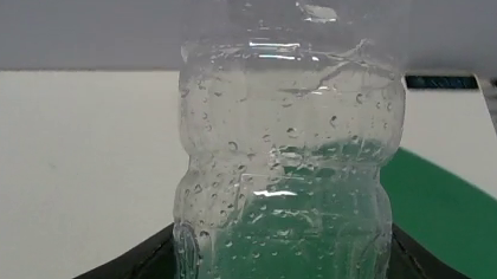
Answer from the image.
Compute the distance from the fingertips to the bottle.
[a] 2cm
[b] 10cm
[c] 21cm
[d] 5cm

d

